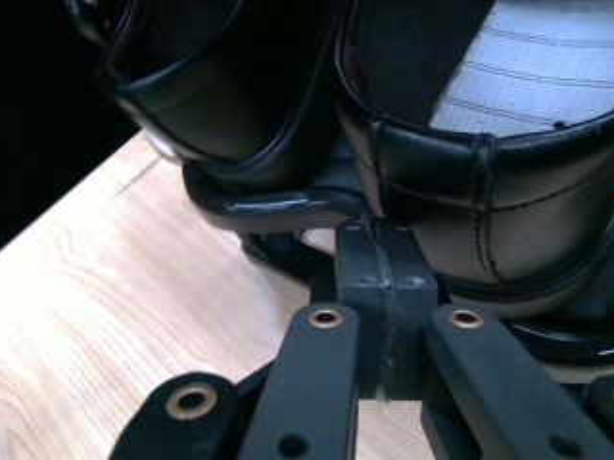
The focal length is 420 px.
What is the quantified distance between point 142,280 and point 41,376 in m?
0.105

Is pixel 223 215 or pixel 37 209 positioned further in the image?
pixel 37 209

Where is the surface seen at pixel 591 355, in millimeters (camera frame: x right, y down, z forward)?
(90, 40, 125)

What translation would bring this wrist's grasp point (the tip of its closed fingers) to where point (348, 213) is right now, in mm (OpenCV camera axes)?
(4, -14, 92)

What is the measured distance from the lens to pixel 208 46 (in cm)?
15.8

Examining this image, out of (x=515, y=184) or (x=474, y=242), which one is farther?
(x=474, y=242)

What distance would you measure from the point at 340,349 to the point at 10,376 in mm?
401

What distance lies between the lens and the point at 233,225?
23.6 centimetres

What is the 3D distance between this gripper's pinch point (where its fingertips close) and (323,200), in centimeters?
10.1

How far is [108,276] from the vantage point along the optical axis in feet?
1.294

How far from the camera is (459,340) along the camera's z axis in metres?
0.066

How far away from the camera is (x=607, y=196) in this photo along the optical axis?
95 millimetres

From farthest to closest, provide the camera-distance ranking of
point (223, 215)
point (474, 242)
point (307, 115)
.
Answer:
point (223, 215) > point (307, 115) > point (474, 242)

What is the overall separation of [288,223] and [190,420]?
0.172 m

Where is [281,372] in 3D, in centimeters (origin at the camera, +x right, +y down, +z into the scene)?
(-0.4, 2.1, 6.1)

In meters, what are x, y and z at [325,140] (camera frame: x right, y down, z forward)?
(0.010, -0.046, 0.216)

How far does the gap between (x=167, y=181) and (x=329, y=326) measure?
0.414 meters

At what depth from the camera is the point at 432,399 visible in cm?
7.8

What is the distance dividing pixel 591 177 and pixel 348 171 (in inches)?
5.39

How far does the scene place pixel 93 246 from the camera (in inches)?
16.84

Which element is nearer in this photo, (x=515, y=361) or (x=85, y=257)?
(x=515, y=361)

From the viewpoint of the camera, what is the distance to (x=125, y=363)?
0.330 meters

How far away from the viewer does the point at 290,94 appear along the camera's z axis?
0.642ft

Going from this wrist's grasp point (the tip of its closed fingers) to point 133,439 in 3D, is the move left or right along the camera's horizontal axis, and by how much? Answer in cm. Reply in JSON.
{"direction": "left", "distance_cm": 3.8}

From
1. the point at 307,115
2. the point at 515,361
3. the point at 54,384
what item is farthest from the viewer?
the point at 54,384

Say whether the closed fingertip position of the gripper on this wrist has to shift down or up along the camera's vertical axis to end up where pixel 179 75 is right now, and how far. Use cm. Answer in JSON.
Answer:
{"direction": "up", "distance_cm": 6.4}

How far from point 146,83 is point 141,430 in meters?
0.139
